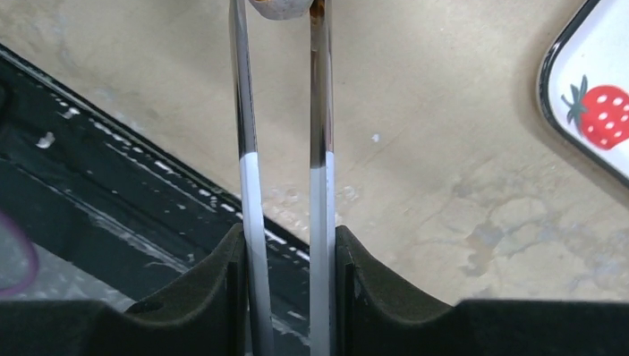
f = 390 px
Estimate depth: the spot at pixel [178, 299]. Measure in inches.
3.0in

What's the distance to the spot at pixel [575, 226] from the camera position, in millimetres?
315mm

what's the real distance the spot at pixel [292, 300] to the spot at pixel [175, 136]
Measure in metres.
0.158m

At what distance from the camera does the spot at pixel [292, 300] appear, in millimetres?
311mm

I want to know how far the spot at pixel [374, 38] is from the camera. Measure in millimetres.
273mm

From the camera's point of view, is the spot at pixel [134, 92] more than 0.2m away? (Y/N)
Y

